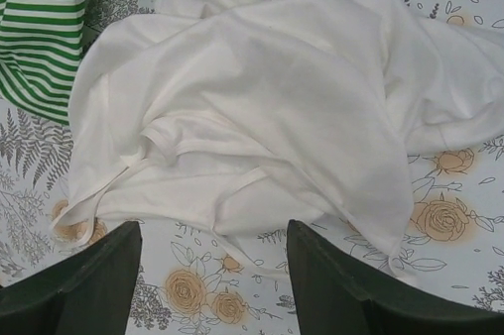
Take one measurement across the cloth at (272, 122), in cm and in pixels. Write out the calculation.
Actual size ≈ 29.8 cm
Edges: (71, 98), (467, 146)
Apparent size = √((467 − 71)² + (146 − 98)²) = 399 px
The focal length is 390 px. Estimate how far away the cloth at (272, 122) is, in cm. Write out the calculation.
Depth = focal length × actual size / apparent size = 390 × 29.8 / 399 = 29.1 cm
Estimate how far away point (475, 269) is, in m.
0.24
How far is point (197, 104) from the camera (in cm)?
29.3
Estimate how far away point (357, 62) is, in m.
0.23
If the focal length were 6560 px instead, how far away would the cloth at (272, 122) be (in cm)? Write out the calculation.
Depth = focal length × actual size / apparent size = 6560 × 29.8 / 399 = 489.9 cm
